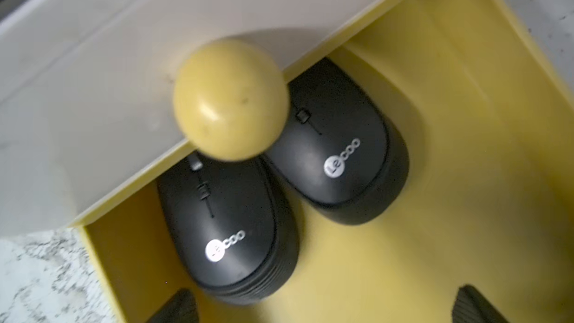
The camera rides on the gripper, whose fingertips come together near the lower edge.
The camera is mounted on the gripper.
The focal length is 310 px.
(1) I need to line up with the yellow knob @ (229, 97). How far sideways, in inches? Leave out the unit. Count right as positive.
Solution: -0.8
